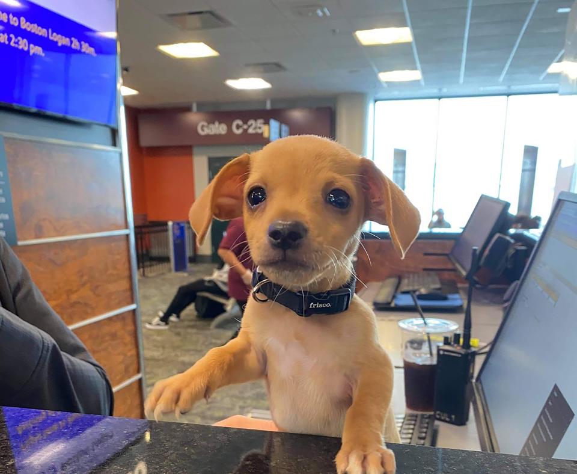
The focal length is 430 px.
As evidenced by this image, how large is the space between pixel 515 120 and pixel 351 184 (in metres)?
8.80

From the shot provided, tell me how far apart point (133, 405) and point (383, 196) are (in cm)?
243

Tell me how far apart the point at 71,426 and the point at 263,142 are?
802cm

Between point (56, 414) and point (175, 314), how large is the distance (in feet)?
15.1

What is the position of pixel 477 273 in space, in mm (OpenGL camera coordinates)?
(1016, -199, -2303)

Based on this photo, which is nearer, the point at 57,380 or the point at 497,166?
the point at 57,380

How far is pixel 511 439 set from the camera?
725mm

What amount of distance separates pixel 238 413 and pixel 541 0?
4.32m

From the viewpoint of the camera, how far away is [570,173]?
1521 mm

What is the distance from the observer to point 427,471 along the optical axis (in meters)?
0.38

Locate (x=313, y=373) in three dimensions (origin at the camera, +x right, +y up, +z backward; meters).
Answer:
(0.04, -0.22, -0.70)

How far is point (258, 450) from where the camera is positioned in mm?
411

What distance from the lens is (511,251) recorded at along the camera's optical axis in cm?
171

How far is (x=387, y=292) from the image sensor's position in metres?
2.16

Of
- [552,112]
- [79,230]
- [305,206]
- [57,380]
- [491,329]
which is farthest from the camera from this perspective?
[552,112]

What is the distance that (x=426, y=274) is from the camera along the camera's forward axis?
2.46 metres

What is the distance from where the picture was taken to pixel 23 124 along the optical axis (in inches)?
74.0

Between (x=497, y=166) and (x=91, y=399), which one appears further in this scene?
(x=497, y=166)

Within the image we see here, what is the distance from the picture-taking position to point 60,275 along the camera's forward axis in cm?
205

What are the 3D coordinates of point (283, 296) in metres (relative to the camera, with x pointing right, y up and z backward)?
(-0.01, -0.09, -0.68)

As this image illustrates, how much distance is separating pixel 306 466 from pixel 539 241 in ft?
2.60

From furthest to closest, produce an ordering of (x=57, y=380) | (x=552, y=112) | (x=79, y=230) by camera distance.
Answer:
(x=552, y=112) → (x=79, y=230) → (x=57, y=380)
